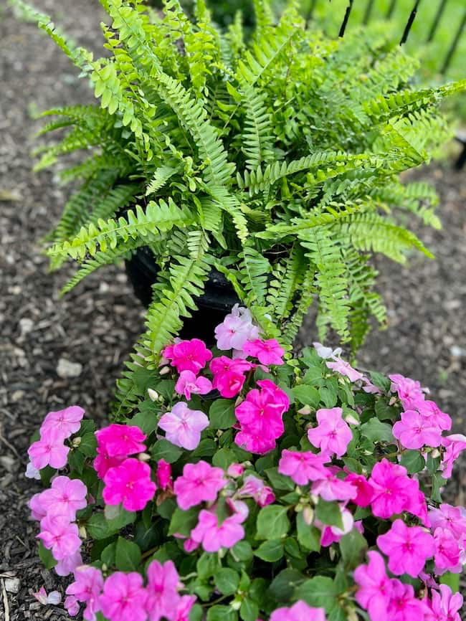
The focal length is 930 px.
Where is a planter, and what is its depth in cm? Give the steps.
Location: (204, 302)
Endpoints: (125, 264), (224, 315)
Apparent size = √((224 - 125)² + (315 - 264)²) = 111 px
Real size ≈ 18.0 cm
Depth = focal length × real size / apparent size = 930 × 18.0 / 111 = 150.8 cm
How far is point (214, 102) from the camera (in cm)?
150.5
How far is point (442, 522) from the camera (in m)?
1.25
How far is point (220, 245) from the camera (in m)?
1.46
